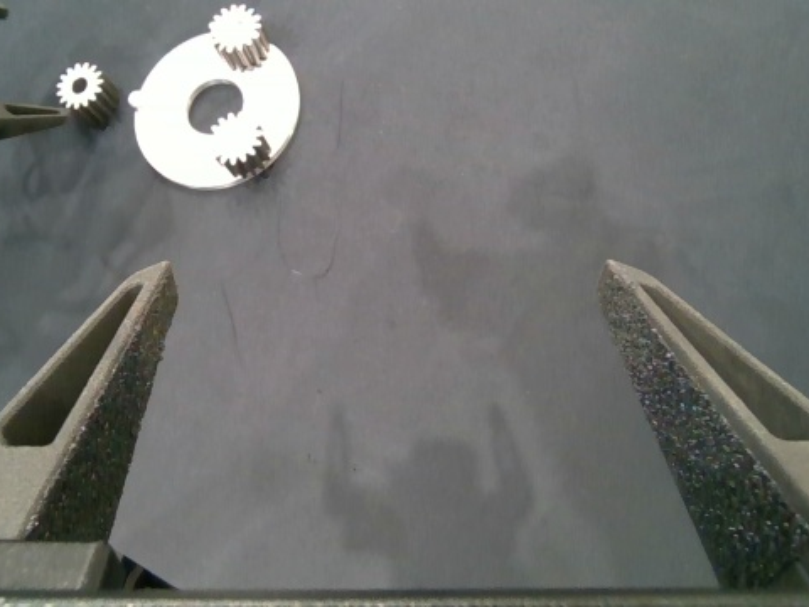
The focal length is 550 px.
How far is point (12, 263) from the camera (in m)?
0.45
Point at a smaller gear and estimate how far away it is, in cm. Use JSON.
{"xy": [86, 91], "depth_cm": 44.1}
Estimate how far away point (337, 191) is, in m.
0.41
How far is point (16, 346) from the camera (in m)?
0.43
